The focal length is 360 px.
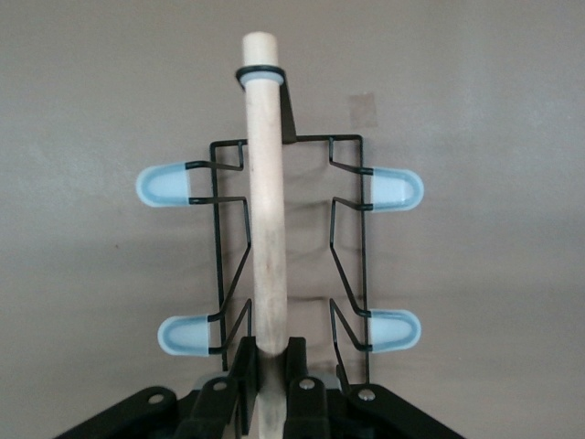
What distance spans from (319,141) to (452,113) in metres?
0.116

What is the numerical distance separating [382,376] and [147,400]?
10.35 inches

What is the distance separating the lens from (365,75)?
30.2cm

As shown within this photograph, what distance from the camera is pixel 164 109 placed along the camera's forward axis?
0.311 metres

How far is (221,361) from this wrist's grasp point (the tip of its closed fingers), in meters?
0.185

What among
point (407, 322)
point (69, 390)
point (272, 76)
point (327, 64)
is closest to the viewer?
point (272, 76)

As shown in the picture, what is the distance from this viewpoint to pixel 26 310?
1.089 ft

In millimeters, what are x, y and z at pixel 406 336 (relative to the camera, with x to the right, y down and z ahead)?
(50, 51, 160)

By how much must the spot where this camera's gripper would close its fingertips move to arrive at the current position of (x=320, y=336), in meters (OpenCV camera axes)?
(0.033, 0.040, 0.158)

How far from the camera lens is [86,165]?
0.318 metres

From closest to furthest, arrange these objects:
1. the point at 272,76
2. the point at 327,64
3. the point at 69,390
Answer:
the point at 272,76, the point at 327,64, the point at 69,390

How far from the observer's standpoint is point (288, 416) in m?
0.096

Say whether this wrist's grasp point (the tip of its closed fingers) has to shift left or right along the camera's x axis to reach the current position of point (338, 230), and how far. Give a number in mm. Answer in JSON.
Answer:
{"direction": "right", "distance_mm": 49}

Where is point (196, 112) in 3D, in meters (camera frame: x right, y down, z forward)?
(-0.086, -0.097, 0.310)

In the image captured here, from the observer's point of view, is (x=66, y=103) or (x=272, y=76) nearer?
(x=272, y=76)

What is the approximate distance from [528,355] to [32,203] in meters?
0.473

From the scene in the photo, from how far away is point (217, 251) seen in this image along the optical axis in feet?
1.049

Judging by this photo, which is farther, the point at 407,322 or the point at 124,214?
the point at 124,214

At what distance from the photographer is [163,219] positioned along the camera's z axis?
0.320 metres

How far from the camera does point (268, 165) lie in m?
0.135

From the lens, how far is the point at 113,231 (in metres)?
0.322

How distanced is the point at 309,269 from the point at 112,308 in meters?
0.187

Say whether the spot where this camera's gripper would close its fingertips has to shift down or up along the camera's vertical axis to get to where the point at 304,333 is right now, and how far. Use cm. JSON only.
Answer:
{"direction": "down", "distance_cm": 3.8}

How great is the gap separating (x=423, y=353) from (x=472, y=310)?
0.058 m

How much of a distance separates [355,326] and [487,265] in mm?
129

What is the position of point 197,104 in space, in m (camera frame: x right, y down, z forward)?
(-0.086, -0.104, 0.310)
